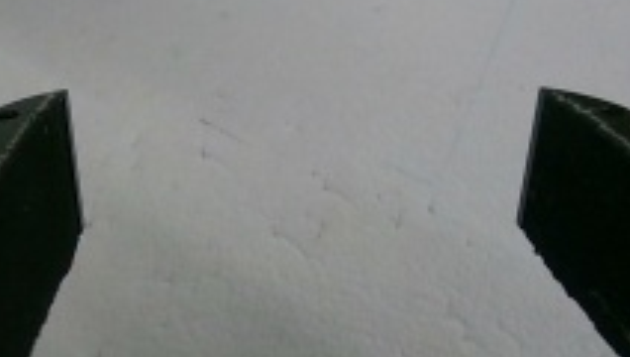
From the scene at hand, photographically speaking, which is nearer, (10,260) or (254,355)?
(10,260)

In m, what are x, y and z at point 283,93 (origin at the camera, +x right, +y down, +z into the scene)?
(-0.009, -0.025, 0.187)

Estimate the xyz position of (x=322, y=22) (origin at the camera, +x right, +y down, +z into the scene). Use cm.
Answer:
(0.2, -5.0, 20.6)

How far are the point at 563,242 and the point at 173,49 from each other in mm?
127

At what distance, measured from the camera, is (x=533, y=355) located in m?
0.15

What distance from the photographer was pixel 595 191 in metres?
0.10

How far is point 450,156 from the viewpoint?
7.22 inches

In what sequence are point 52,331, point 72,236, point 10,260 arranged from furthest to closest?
point 52,331, point 72,236, point 10,260

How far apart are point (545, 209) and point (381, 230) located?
5.9cm

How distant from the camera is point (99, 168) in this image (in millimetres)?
164

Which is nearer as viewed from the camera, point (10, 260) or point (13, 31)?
point (10, 260)

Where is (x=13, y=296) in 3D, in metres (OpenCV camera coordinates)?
(-0.040, 0.016, 0.082)

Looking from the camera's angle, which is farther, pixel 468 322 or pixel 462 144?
pixel 462 144

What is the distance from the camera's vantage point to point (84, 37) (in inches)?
7.39

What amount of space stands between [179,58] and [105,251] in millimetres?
66

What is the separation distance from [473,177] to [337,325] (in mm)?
59

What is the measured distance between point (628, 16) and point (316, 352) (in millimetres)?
163

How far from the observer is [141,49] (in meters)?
0.19

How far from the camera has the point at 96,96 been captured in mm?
176

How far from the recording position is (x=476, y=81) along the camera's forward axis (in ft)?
0.66

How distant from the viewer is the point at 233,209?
16.3cm

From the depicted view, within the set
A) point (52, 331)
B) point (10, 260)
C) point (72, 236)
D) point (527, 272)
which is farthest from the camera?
point (527, 272)

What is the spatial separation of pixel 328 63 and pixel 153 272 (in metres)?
0.08
